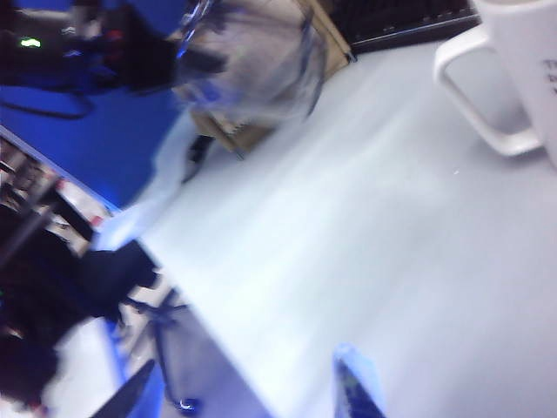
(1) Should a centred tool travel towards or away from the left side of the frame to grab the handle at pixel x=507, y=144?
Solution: away from
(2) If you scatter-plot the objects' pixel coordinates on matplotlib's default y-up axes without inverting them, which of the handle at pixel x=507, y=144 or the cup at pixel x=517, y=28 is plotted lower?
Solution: the cup
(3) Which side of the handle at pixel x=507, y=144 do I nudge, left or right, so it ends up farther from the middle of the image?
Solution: left
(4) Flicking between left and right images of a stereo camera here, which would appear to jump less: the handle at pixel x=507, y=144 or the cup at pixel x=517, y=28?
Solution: the handle
